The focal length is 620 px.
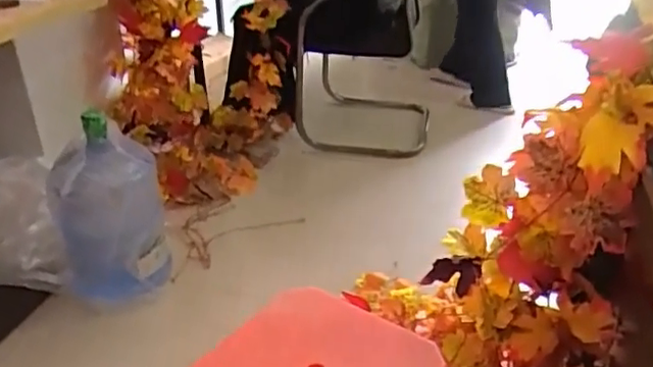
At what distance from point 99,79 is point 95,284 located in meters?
0.93

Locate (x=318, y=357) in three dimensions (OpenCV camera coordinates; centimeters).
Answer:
(-1.0, 22.7, 80.5)

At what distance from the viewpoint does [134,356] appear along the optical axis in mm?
1719

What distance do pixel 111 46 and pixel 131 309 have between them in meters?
1.04

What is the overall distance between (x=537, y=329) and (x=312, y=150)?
1.78 m

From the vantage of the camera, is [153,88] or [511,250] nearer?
[511,250]

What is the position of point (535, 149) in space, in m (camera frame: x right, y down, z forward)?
(0.266, -0.044, 0.786)

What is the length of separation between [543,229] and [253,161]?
71.68 inches

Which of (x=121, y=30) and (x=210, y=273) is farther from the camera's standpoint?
(x=121, y=30)

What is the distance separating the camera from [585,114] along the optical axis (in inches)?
32.51

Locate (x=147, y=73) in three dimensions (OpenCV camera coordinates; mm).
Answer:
(-683, -419, 2350)

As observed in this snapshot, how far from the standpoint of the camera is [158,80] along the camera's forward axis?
7.588 feet

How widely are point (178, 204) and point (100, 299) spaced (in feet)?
1.86

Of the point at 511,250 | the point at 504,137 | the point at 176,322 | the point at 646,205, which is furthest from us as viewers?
the point at 504,137

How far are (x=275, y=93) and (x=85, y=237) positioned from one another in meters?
1.16

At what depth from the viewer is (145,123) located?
238.9cm

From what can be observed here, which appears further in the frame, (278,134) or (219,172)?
(278,134)

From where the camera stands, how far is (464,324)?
109.6cm

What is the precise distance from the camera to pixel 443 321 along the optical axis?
1127 mm

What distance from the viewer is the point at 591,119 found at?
0.77 meters

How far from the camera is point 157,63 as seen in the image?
7.335 feet

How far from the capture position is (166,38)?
2.27m

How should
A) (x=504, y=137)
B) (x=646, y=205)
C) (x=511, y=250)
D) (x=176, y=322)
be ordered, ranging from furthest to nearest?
(x=504, y=137), (x=176, y=322), (x=511, y=250), (x=646, y=205)
